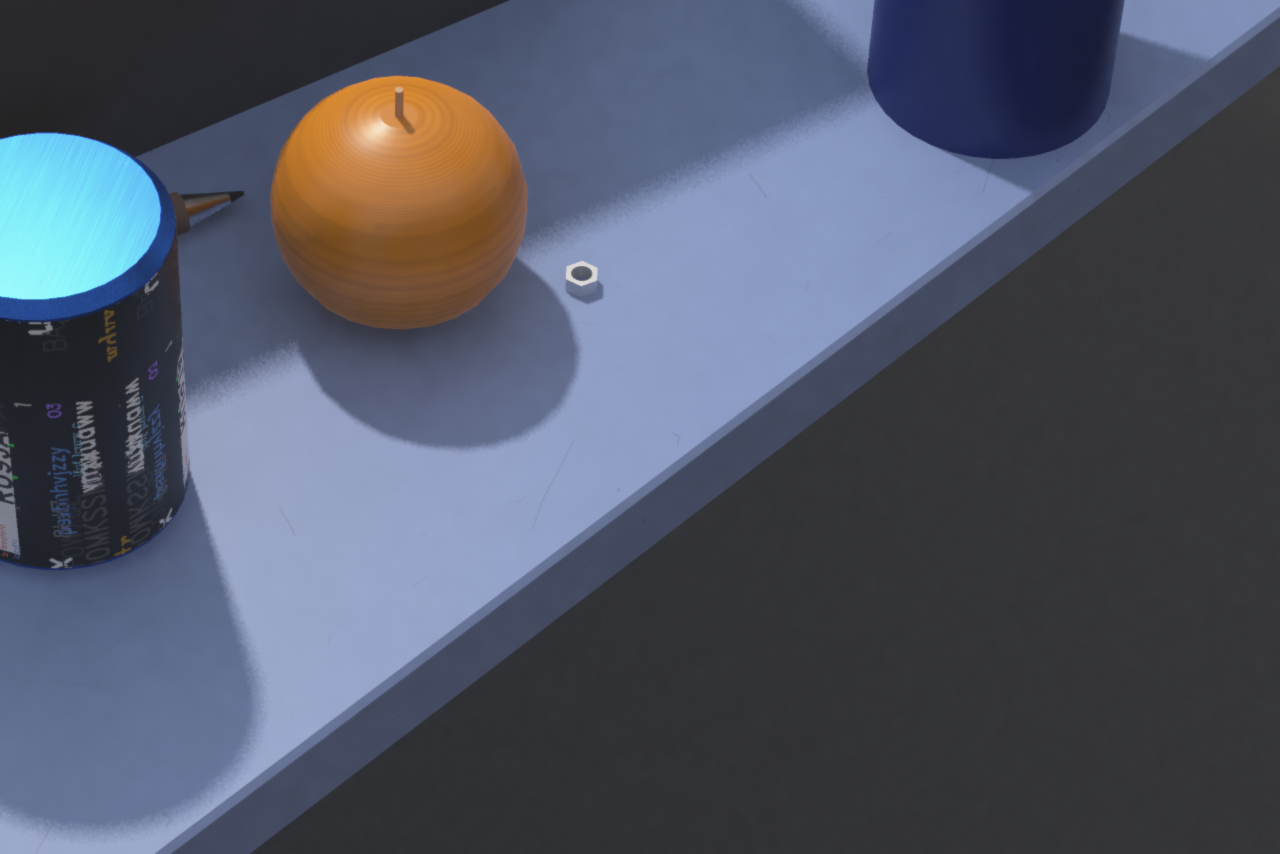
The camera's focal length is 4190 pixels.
- What is the depth value of the nut near x=581, y=272? Roughly is fine. Don't use digits.
- One hundred thirty centimetres.
- Can you measure the nut near x=581, y=272 to the surface at x=963, y=451? Roughly is fine. Don't use digits.
- Eighty-six centimetres.
- How far away from the viewer does the surface at x=341, y=106 sit? Roughly is fine. Don't use digits.
- One hundred twenty-five centimetres.
